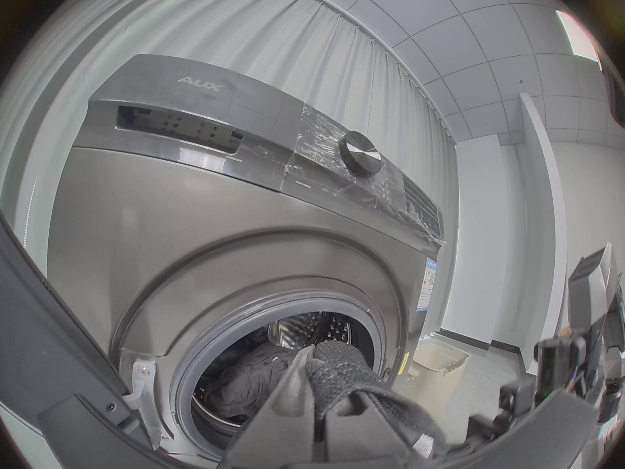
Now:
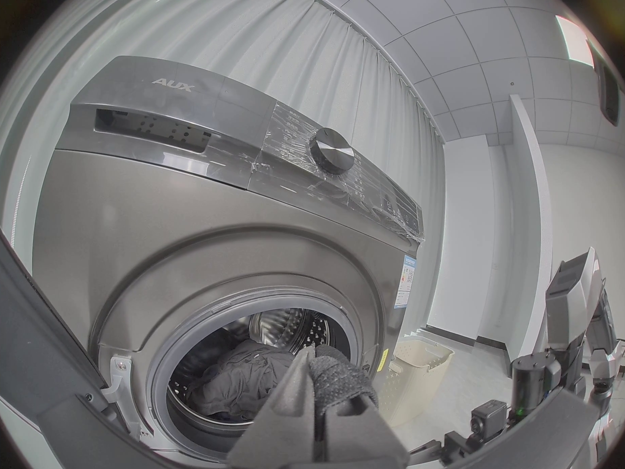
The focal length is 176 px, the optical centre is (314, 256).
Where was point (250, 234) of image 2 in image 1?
[283, 237]
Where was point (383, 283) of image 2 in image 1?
[407, 286]
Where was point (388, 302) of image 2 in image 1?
[409, 305]
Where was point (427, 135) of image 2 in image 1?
[439, 135]
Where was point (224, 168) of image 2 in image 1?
[257, 170]
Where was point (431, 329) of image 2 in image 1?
[446, 333]
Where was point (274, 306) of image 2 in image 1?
[305, 310]
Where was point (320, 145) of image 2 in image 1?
[350, 148]
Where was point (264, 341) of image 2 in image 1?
[282, 343]
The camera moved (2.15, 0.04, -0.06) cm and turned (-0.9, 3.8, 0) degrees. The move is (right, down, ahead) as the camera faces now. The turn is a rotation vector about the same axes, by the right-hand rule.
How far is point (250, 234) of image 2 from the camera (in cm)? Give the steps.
Match in image 1: (283, 237)
Lens distortion: small
Corrected for the turn = (283, 237) rotated by (0.9, -3.8, 0) degrees = (271, 234)
Parallax in x = 271 - 250 = 21 px
Pixels from centre = 271 - 314 = -43 px
Depth = (focal length * move right - pixels from centre * move ahead) / parallax = (176 * 2.15 - (-43) * (-0.06)) / 21 = (378.4 - 2.58) / 21 = 375.82 / 21 = 17.9 cm
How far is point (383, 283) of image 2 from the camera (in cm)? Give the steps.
Match in image 1: (407, 286)
Lens distortion: too large to triangulate
Depth by eye: about 29.6 cm
